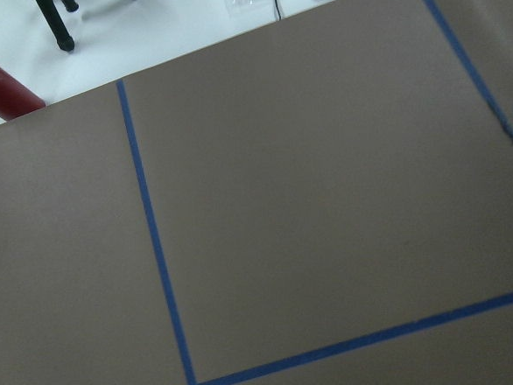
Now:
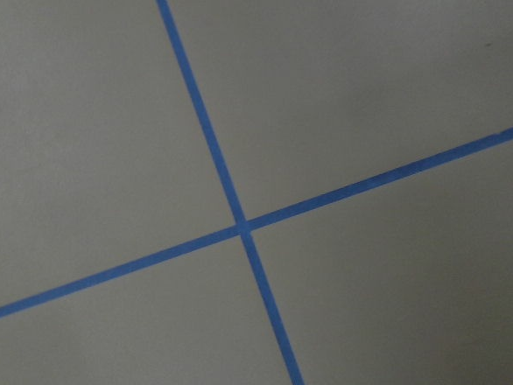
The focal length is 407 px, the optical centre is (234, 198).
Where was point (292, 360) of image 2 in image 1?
out of view
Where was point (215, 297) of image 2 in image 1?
out of view
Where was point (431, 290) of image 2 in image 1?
out of view
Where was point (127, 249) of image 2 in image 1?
out of view
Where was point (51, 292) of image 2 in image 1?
out of view
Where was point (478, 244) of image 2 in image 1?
out of view
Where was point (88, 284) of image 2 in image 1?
out of view
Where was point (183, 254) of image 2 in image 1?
out of view
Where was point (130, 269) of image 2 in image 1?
out of view
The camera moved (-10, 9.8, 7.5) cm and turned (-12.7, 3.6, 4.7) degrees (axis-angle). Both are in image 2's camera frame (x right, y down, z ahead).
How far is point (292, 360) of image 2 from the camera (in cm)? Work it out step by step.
Match in image 1: out of view, so can't triangulate
Depth ≈ 35.7 cm
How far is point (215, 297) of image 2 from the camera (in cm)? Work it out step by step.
Match in image 1: out of view, so can't triangulate
Depth ≈ 36.9 cm
